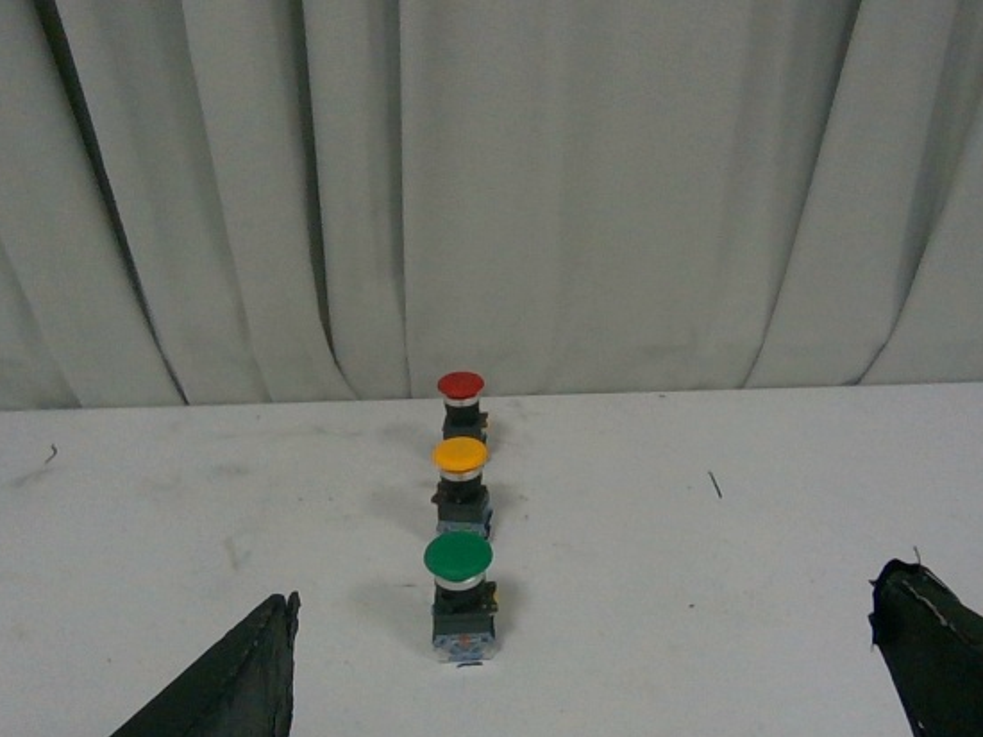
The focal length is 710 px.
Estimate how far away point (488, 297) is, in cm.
63.9
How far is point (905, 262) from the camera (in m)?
0.617
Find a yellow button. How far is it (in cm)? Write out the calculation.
Pixel: (456, 455)
Edges: (433, 455), (487, 455)
Apparent size = 487 - 433 = 54 px
True size: about 3.6 cm
Depth = focal length * true size / apparent size = 710 * 3.6 / 54 = 47.3 cm
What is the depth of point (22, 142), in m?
0.553
